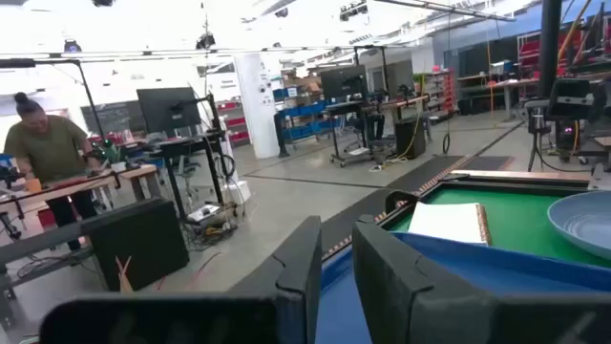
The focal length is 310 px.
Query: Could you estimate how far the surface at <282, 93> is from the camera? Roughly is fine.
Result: 5.8 m, roughly.
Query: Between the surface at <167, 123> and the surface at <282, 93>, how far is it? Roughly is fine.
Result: ~3.3 m
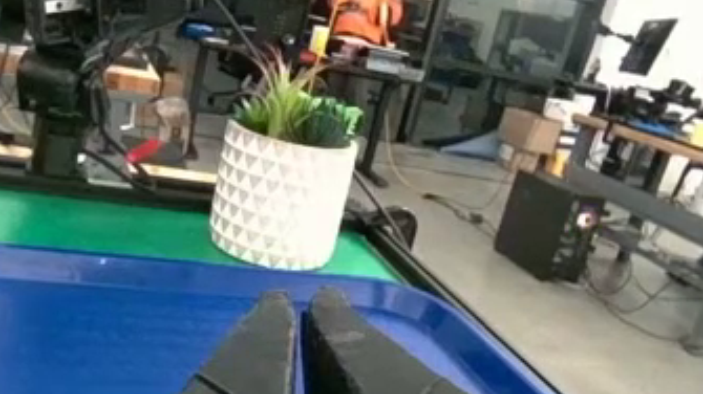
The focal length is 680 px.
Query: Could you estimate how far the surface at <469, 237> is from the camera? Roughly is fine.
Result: 4.4 m, roughly.
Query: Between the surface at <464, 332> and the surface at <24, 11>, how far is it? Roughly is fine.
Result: ~0.5 m
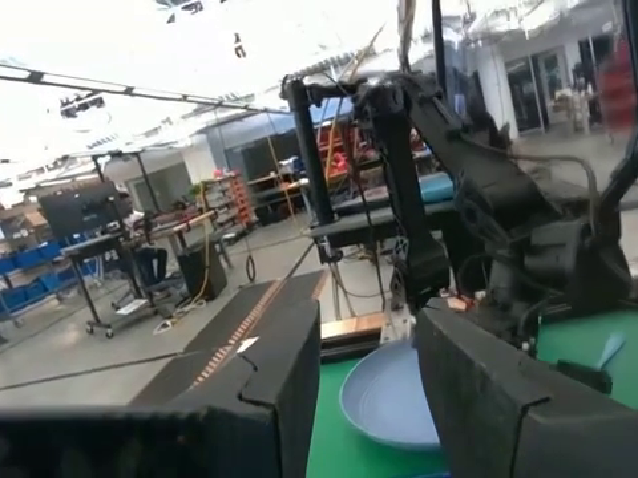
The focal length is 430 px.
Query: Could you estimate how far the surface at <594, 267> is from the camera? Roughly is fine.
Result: 0.4 m, roughly.
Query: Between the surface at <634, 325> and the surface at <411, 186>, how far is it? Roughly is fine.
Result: ~0.4 m
